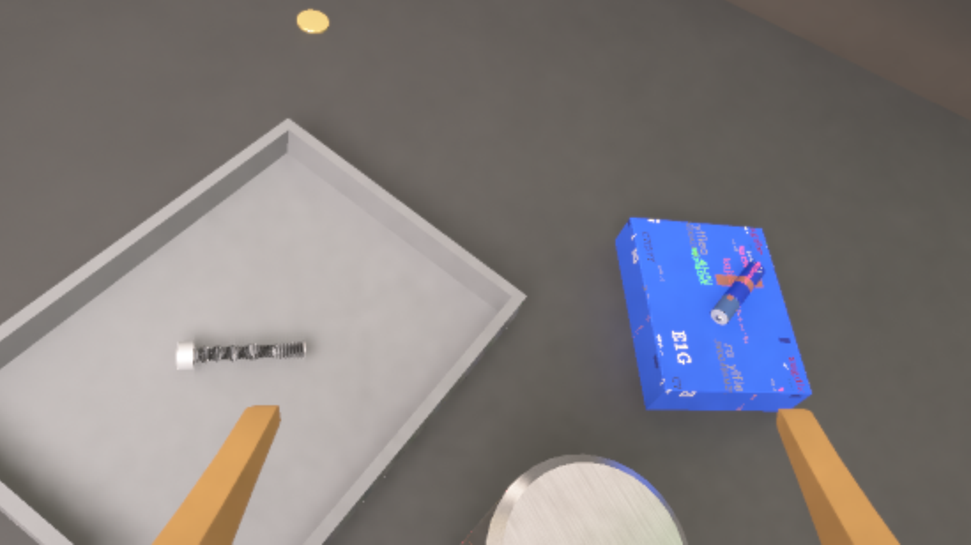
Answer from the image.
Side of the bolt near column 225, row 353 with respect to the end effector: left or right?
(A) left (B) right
(A) left
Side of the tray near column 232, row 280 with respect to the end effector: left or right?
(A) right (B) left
(B) left
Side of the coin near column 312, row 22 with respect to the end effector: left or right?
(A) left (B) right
(A) left
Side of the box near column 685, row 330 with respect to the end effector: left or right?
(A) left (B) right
(B) right
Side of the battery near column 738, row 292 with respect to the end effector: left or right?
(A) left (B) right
(B) right
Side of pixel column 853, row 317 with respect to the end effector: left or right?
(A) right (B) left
(A) right
